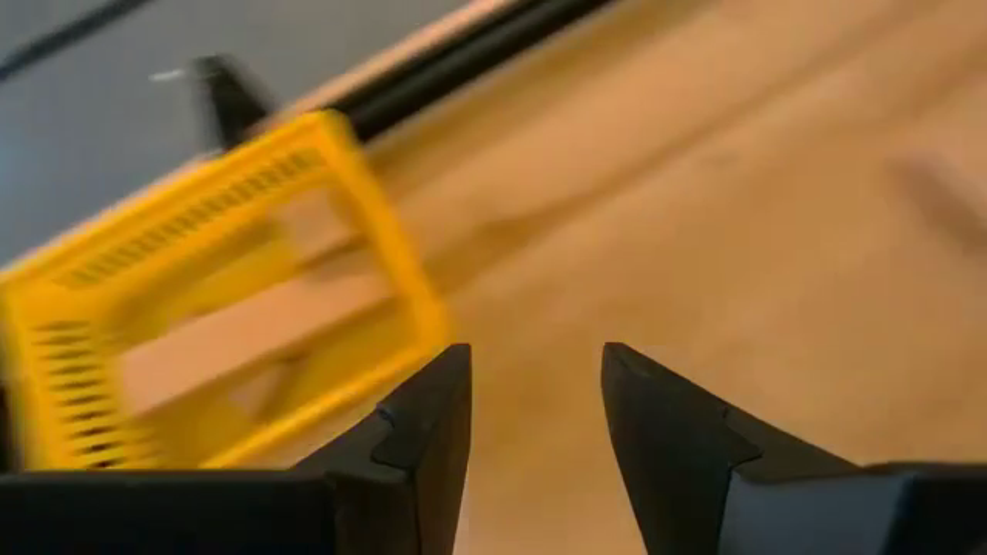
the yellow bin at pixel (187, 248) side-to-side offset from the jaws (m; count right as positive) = -0.15
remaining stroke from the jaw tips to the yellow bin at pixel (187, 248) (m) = 0.12
